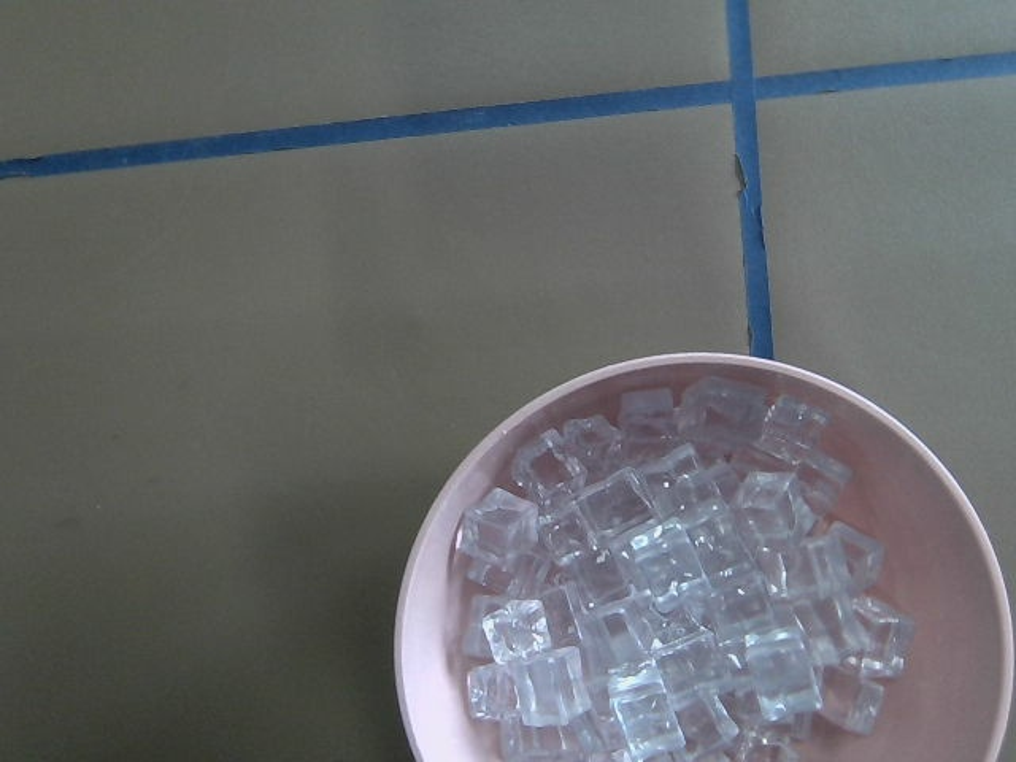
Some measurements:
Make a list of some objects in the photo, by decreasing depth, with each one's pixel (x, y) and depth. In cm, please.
1. clear plastic cube: [543, 469]; 29.5 cm
2. clear plastic cube: [594, 442]; 29.4 cm
3. clear plastic cube: [707, 729]; 29.0 cm
4. clear plastic cube: [491, 691]; 29.0 cm
5. clear plastic cube: [864, 554]; 28.7 cm
6. clear plastic cube: [610, 507]; 28.4 cm
7. clear plastic cube: [515, 631]; 28.3 cm
8. clear plastic cube: [502, 526]; 28.1 cm
9. clear plastic cube: [551, 689]; 28.0 cm
10. clear plastic cube: [891, 634]; 28.0 cm
11. clear plastic cube: [692, 662]; 27.9 cm
12. clear plastic cube: [851, 702]; 27.9 cm
13. clear plastic cube: [723, 554]; 27.5 cm
14. clear plastic cube: [737, 608]; 27.5 cm
15. clear plastic cube: [770, 510]; 27.1 cm
16. clear plastic cube: [791, 427]; 27.0 cm
17. clear plastic cube: [659, 558]; 26.5 cm
18. pink bowl: [951, 702]; 25.8 cm
19. clear plastic cube: [640, 704]; 25.7 cm
20. clear plastic cube: [780, 665]; 24.9 cm

